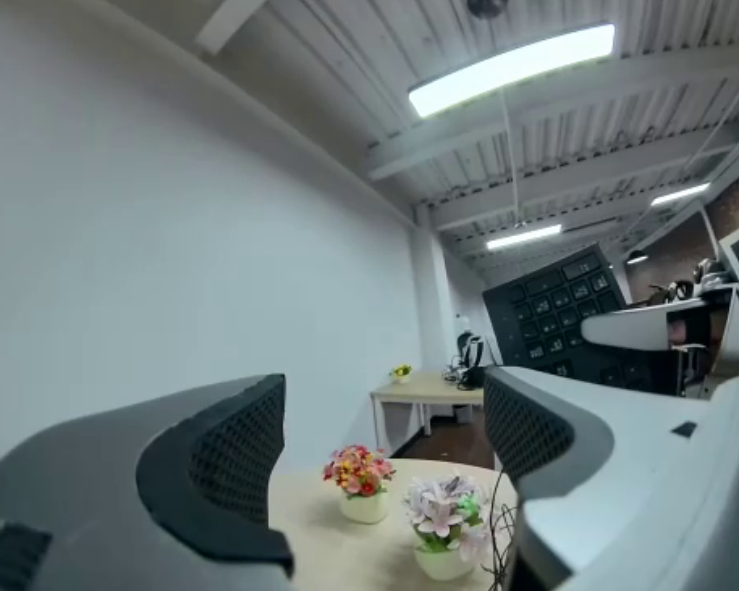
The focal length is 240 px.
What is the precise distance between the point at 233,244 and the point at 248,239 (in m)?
0.092

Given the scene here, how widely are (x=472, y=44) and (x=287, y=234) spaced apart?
180.3cm

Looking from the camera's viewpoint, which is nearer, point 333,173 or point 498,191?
point 333,173

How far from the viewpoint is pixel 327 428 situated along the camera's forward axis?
154.3cm

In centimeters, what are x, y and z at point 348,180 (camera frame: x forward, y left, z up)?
(201.5, 20.1, 102.7)

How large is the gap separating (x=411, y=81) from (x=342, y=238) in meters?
1.342

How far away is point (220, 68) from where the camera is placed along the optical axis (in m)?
0.880

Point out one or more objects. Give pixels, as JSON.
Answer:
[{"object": "keyboard", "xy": [568, 305]}]

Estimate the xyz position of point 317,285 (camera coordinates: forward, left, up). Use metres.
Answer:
(1.624, 0.346, 0.066)

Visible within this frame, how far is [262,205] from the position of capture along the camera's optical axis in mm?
1291

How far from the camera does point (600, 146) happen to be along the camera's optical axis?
6.102 ft

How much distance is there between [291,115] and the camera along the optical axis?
4.414 feet

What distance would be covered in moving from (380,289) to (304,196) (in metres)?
1.128

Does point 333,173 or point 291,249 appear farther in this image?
point 333,173

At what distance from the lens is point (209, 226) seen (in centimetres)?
102.4

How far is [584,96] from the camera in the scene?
1.030m

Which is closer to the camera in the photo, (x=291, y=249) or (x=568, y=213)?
(x=291, y=249)

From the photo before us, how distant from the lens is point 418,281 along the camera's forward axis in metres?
3.142
